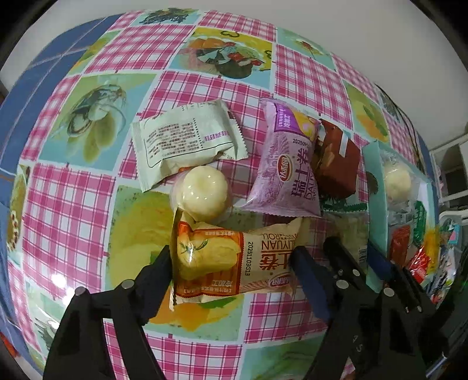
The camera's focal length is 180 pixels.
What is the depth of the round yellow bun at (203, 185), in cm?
10.7
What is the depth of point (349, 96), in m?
0.201
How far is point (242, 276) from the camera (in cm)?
9.9
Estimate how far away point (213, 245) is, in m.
0.097
